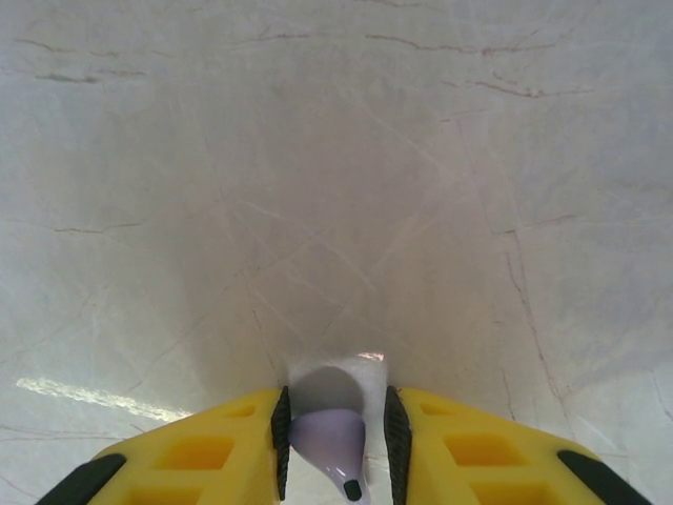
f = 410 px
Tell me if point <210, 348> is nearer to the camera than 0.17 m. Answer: Yes
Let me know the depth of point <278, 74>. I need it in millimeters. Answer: Approximately 67 mm
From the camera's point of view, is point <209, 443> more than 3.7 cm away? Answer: Yes
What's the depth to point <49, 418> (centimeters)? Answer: Approximately 9.7 cm
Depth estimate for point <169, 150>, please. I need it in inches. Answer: Approximately 2.8 in
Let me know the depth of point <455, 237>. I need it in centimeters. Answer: Approximately 7.6 cm
